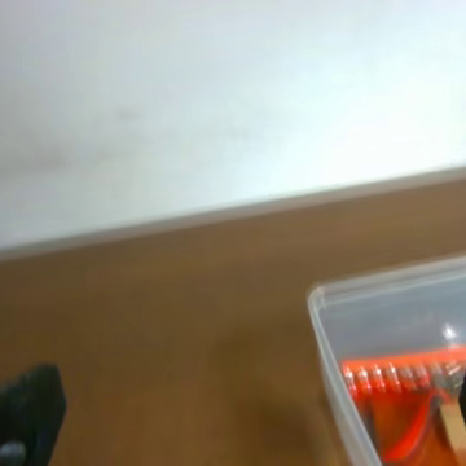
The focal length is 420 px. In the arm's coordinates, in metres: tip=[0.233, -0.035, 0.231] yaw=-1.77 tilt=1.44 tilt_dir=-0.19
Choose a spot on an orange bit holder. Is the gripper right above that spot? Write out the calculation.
Orange bit holder: at (407, 376)
Spot straight below the gripper: below the picture
Offset right in the picture ≈ 0.102 m
Offset up in the picture ≈ 0.166 m
Picture right, in the arm's axes = (cos(yaw), sin(yaw)) = (cos(-1.77), sin(-1.77)) = (-0.198, -0.980)
Picture up, in the arm's axes = (-sin(yaw), cos(yaw)) = (0.980, -0.198)
Move = offset right × picture right + offset up × picture up = 0.102 × (-0.198, -0.980) + 0.166 × (0.980, -0.198) = (0.142, -0.133) m
Goal = tip + move = (0.233, -0.035) + (0.142, -0.133) = (0.375, -0.168) m
Distance to move = √(0.142² + (-0.133)²) = 0.195 m
Lined up (within 0.02 m)? 0.195 ≥ 0.02, so no
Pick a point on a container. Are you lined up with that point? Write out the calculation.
Container: at (394, 304)
Spot straight below the gripper: below the picture
Offset right in the picture ≈ 0.100 m
Offset up in the picture ≈ 0.213 m
Picture right, in the arm's axes = (cos(yaw), sin(yaw)) = (cos(-1.77), sin(-1.77)) = (-0.198, -0.980)
Picture up, in the arm's axes = (-sin(yaw), cos(yaw)) = (0.980, -0.198)
Move = offset right × picture right + offset up × picture up = 0.100 × (-0.198, -0.980) + 0.213 × (0.980, -0.198) = (0.189, -0.140) m
Goal = tip + move = (0.233, -0.035) + (0.189, -0.140) = (0.422, -0.175) m
Distance to move = √(0.189² + (-0.140)²) = 0.235 m
Lined up (within 0.02 m)? 0.235 ≥ 0.02, so no
